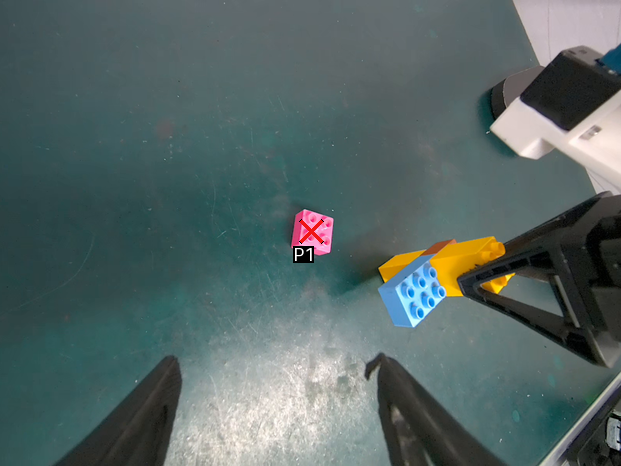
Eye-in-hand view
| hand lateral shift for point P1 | right: 3.0 cm |
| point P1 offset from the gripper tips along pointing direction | 14.2 cm |
